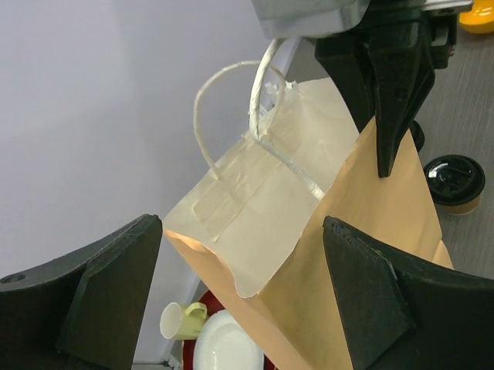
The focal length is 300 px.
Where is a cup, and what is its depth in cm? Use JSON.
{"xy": [182, 321], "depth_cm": 71.7}
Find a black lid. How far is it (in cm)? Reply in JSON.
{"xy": [455, 177], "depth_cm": 47.5}
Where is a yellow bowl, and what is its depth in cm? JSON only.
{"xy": [477, 21], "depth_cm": 62.4}
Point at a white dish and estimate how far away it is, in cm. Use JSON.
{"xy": [225, 347], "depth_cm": 70.2}
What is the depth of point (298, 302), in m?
0.156
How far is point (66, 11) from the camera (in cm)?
61.5
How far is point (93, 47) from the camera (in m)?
0.657
